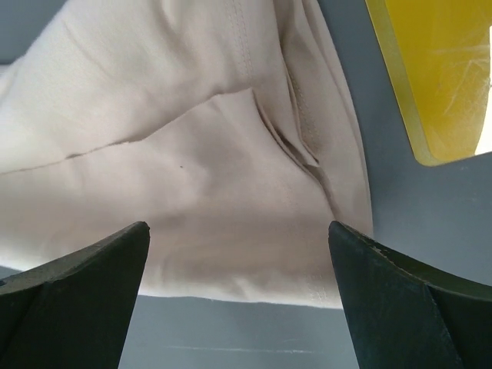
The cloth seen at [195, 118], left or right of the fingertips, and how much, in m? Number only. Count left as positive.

+0.023

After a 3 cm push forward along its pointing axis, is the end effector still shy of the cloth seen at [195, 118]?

yes

